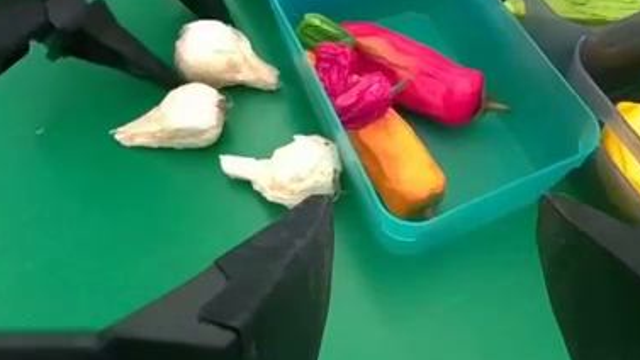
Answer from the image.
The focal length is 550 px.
How far must I translate sideways so my jaws align with the bulbs @ column 177, row 116?
=> left 13.2 cm
Give me the range from the camera to the bulbs @ column 177, row 116.
=> 31.9 cm
